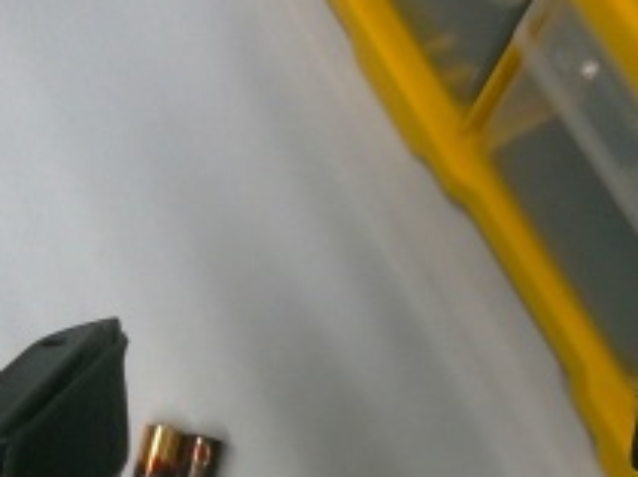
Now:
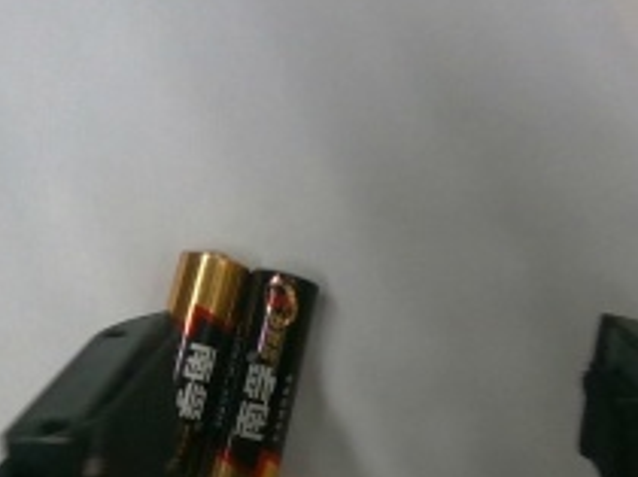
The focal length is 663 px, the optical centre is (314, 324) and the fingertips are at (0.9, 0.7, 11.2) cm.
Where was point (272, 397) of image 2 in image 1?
out of view
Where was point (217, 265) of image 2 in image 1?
[166, 433]
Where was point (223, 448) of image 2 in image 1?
out of view
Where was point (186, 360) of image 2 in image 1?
out of view
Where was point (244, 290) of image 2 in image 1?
[181, 446]
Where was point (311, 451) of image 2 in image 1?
out of view
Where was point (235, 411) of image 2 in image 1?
out of view
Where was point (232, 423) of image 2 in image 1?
out of view
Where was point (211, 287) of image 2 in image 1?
[163, 445]
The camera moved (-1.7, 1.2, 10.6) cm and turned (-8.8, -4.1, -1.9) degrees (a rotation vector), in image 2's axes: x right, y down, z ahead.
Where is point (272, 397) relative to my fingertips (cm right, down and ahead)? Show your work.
Match in image 1: out of view, so can't triangulate
Depth by eye ≈ 12.4 cm
Right of the camera = (x - centre x) · depth / focal length = (272 - 314) · 12.4 / 663 = -0.8 cm
Down from the camera = (y - centre y) · depth / focal length = (397 - 324) · 12.4 / 663 = 1.4 cm
From the fingertips = (right, down, depth) - fingertips = (-0.8, 1.4, 12.4) - (0.9, 0.7, 11.2) = (-1.7, 0.7, 1.2) cm
Would closing now pinch that exact spot? maybe
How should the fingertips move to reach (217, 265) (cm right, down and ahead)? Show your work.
Match in image 1: (166, 433)
Lens distortion: small
Corrected for the turn = (166, 433) rotated by (8.8, 4.1, 1.9) degrees = (215, 325)
Parallax in y = 325 - 265 = 60 px
Pixels from centre = 325 - 324 = 1 px
Depth = (focal length · move down - pixels from centre · move ahead) / parallax = (663 · 1.2 - 1 · 10.6) / 60 = (795.6 - 10.6) / 60 = 785 / 60 = 13.1 cm
Right of the camera = (x - centre x) · depth / focal length = (217 - 314) · 13.1 / 663 = -1.9 cm
Down from the camera = (y - centre y) · depth / focal length = (265 - 324) · 13.1 / 663 = -1.2 cm
From the fingertips = (right, down, depth) - fingertips = (-1.9, -1.2, 13.1) - (0.9, 0.7, 11.2) = (-2.8, -1.9, 1.9) cm
Would closing now pinch that exact spot? no
